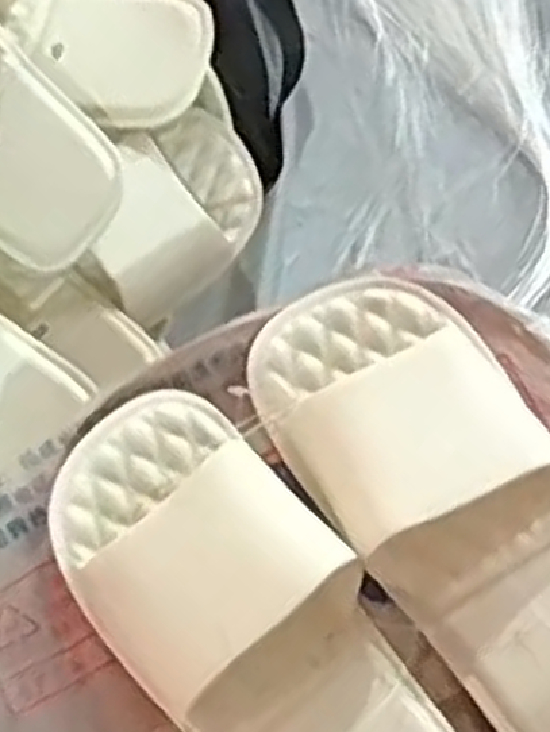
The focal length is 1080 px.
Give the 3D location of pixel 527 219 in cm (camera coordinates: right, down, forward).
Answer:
(17.3, -10.0, 76.6)

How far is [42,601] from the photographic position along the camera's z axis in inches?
17.38

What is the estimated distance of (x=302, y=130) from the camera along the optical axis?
2.605 feet

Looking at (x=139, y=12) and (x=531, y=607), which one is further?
(x=139, y=12)

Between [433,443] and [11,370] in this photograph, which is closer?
[433,443]

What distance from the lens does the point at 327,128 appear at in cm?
79.2

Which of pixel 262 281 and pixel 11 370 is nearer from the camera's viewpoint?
pixel 11 370

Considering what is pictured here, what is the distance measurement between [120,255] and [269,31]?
0.259 m

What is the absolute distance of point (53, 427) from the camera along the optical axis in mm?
564

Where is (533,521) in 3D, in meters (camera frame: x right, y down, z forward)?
(0.108, 0.066, 0.454)

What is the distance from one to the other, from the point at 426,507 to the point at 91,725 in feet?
0.536

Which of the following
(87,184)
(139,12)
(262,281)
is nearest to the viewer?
(87,184)

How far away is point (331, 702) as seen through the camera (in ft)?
1.402

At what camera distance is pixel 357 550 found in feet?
1.374

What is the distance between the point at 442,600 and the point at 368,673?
43mm

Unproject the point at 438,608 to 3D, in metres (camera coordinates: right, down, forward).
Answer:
(0.067, 0.100, 0.441)

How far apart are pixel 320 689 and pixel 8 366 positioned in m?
0.249

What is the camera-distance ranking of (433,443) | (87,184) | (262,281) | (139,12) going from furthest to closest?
(262,281), (139,12), (87,184), (433,443)

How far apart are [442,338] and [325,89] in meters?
0.382

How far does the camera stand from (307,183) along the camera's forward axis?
30.46 inches

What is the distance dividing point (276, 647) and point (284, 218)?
15.42 inches

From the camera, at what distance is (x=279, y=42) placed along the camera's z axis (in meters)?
0.784

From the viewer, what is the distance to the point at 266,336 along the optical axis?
1.570 feet
